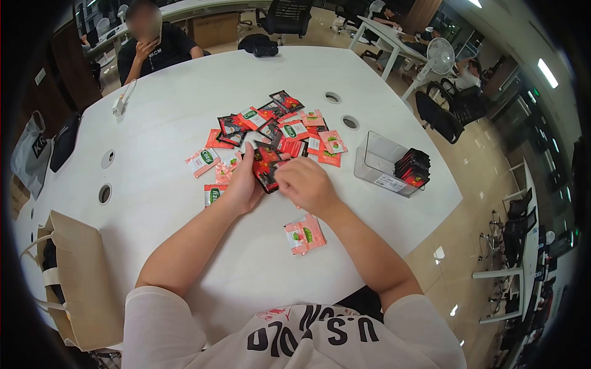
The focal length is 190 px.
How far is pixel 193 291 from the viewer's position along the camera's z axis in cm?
28.8

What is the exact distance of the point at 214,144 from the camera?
438mm

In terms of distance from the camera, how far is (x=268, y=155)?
0.382 m

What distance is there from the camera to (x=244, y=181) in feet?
1.088

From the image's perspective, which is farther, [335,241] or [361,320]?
[335,241]

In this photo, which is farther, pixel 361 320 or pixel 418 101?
pixel 418 101

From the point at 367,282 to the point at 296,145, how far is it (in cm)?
37.4

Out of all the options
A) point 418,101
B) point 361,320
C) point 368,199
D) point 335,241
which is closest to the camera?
point 361,320

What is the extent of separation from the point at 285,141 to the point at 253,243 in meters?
0.260

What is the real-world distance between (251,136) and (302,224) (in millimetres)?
261

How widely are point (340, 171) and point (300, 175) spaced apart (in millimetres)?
211

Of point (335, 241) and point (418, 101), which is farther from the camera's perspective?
point (418, 101)

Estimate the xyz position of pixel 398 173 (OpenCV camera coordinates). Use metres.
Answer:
(0.290, -0.030, 0.499)

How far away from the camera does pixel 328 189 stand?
326 millimetres

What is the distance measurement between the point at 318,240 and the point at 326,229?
0.153 ft

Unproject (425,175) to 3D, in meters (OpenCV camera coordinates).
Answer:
(0.342, -0.021, 0.429)

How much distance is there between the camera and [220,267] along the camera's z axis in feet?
1.078

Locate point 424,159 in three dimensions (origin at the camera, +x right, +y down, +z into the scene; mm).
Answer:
(350, -68, 442)

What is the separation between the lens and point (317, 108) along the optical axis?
567 millimetres

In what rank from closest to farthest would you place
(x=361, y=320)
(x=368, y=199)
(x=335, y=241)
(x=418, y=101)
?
(x=361, y=320), (x=335, y=241), (x=368, y=199), (x=418, y=101)

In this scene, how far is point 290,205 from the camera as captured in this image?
413 millimetres

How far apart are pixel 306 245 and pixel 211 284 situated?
0.215 meters

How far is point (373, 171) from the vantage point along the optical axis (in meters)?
0.486
